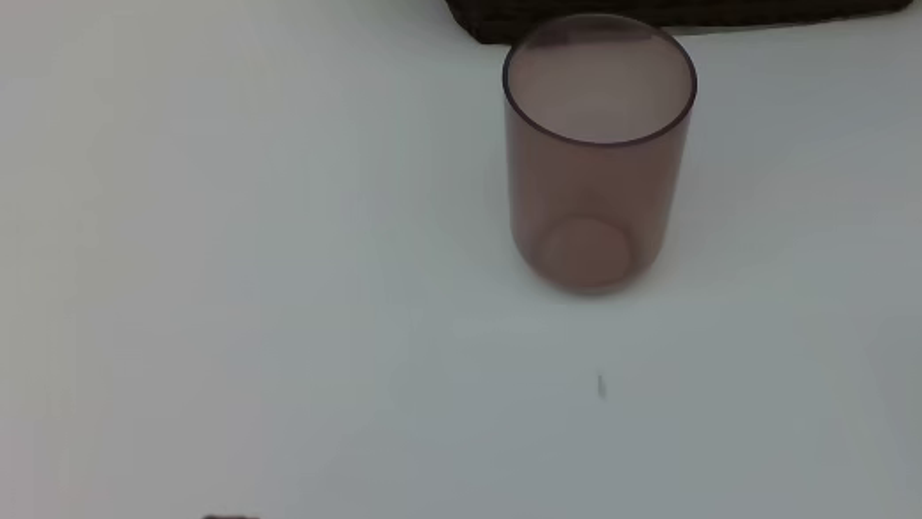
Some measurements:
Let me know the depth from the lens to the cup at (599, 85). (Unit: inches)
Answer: about 15.7 inches
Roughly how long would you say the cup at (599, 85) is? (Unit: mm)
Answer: about 106 millimeters
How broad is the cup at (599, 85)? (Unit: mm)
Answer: about 61 millimeters
